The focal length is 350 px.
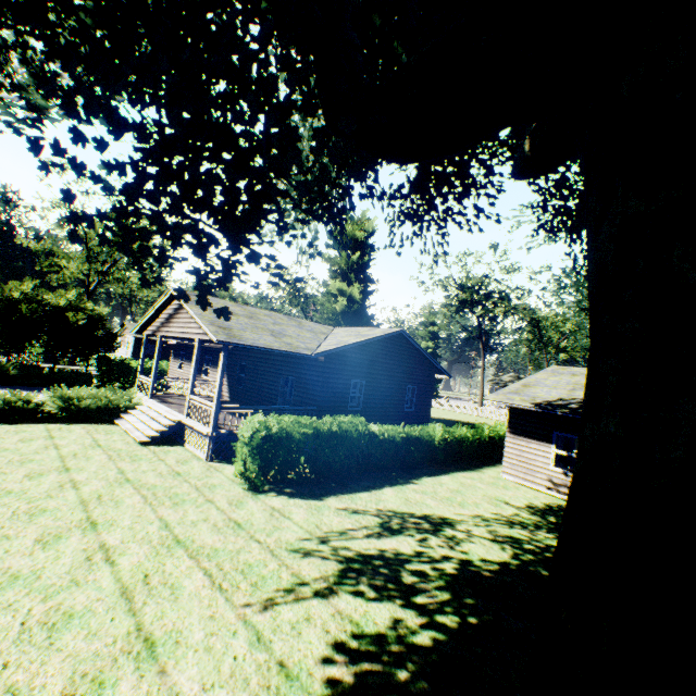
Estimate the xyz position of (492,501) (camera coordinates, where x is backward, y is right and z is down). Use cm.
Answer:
(-1279, 530, 566)

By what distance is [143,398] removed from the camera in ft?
60.9

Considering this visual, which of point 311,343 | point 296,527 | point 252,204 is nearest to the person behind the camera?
point 252,204

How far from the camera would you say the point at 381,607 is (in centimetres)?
622

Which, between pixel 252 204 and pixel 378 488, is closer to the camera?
pixel 252 204

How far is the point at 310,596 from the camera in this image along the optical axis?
6.25m

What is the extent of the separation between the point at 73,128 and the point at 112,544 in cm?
731

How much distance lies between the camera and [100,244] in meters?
4.37

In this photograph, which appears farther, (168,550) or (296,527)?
(296,527)

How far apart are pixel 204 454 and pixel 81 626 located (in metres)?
8.38

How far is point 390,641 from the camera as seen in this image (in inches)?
215

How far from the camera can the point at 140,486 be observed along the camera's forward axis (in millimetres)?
9914

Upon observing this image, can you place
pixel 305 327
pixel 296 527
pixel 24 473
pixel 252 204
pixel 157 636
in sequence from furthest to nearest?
pixel 305 327, pixel 24 473, pixel 296 527, pixel 157 636, pixel 252 204

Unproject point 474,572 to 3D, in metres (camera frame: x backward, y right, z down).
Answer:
(-7.80, 2.84, 5.04)

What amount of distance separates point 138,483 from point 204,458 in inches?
115

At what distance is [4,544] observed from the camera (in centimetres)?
654

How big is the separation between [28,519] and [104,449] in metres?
5.56

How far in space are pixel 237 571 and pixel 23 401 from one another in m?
14.7

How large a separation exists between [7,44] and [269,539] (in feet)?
33.1

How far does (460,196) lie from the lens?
10266 millimetres

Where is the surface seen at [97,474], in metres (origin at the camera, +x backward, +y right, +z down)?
(-10.34, -7.45, 3.76)

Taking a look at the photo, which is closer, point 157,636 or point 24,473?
point 157,636

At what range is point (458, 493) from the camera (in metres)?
13.3
